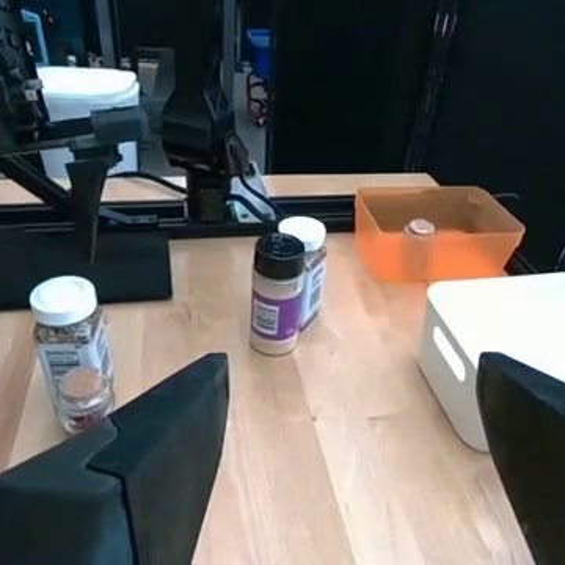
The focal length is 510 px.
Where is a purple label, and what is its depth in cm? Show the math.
Location: (275, 316)
Edges: (251, 315), (298, 317)
Span in pixels = sqrt((298 - 251)^2 + (317 - 315)^2) = 47 px
Actual span: about 4.3 cm
Distance from the camera = focal length * actual span / span in pixels = 510 * 4.3 / 47 = 46.7 cm
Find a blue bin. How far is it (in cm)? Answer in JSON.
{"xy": [255, 60], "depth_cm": 281.5}
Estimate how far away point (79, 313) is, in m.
0.361
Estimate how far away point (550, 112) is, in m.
1.311
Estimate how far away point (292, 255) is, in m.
0.435
